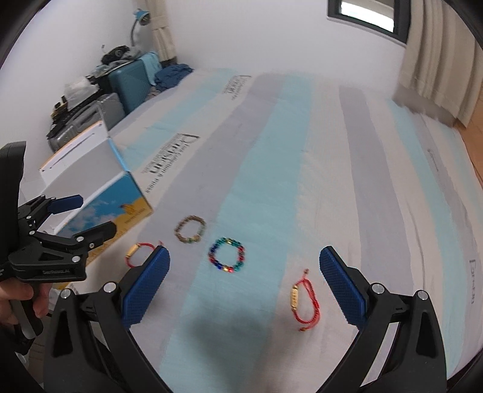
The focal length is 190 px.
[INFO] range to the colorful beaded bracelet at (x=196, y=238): 328 millimeters.
